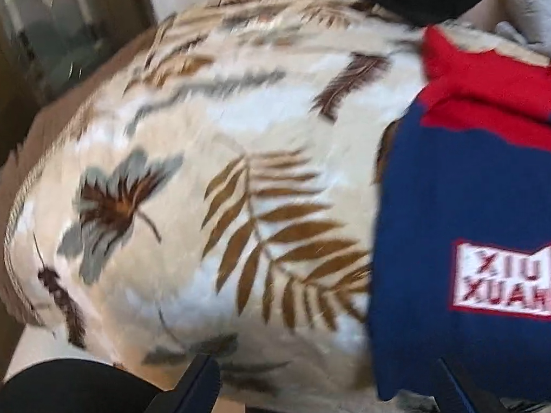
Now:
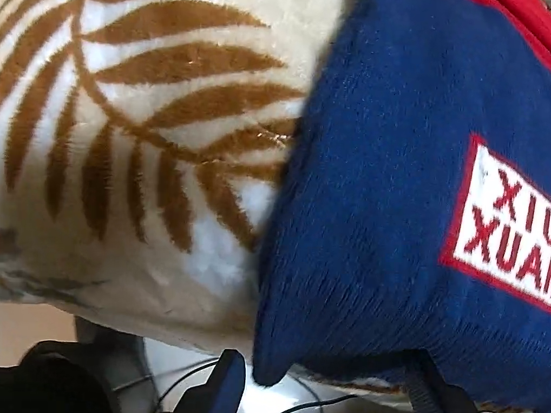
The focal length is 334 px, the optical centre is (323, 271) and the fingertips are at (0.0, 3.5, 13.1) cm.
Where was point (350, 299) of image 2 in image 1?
[411, 339]
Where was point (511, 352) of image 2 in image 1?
[530, 352]
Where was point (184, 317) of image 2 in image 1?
[338, 378]
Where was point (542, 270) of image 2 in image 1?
[526, 296]
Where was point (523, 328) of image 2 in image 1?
[524, 334]
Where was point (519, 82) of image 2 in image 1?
[496, 178]
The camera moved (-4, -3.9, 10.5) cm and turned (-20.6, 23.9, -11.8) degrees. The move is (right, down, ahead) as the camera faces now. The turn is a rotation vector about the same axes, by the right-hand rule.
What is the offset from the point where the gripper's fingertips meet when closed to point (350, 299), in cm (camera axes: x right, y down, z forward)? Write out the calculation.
Match in image 1: (411, 339)
Lens distortion: small
With the camera's turn undone = (411, 339) rotated by (20.6, -23.9, 11.8) degrees = (266, 218)
Disparity in x = 266 − 350 = -84 px
Pixels from centre = 266 − 323 = -57 px
Depth = (focal length × move right − pixels from centre × move ahead) ÷ disparity = (334 × (-4) − (-57) × 10.5) ÷ (-84) = (-1336 − (-598.5)) ÷ (-84) = -737.5 ÷ (-84) = 8.8 cm
Right of the camera = (x − centre x) × depth ÷ focal length = (350 − 323) × 8.8 ÷ 334 = 0.7 cm
Down from the camera = (y − centre y) × depth ÷ focal length = (299 − 271) × 8.8 ÷ 334 = 0.7 cm
Offset = (right, down, depth) − fingertips = (0.7, 0.7, 8.8) − (0.0, 3.5, 13.1) = (0.7, -2.8, -4.3) cm
Would the fingertips close on that exact spot? no
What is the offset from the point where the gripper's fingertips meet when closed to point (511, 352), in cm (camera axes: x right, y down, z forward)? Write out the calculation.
Match in image 1: (530, 352)
Lens distortion: noticeable, but triangulation still works here
With the camera's turn undone = (530, 352) rotated by (20.6, -23.9, 11.8) degrees = (360, 248)
Disparity in x = 360 − 511 = -151 px
Pixels from centre = 360 − 323 = 37 px
Depth = (focal length × move right − pixels from centre × move ahead) ÷ disparity = (334 × (-4) − 37 × 10.5) ÷ (-151) = (-1336 − 388.5) ÷ (-151) = -1724.5 ÷ (-151) = 11.4 cm
Right of the camera ≈ 7.4 cm
Down from the camera ≈ 3.2 cm
Offset = (right, down, depth) − fingertips = (7.4, 3.2, 11.4) − (0.0, 3.5, 13.1) = (7.4, -0.3, -1.7) cm
Would the fingertips close on that exact spot? no
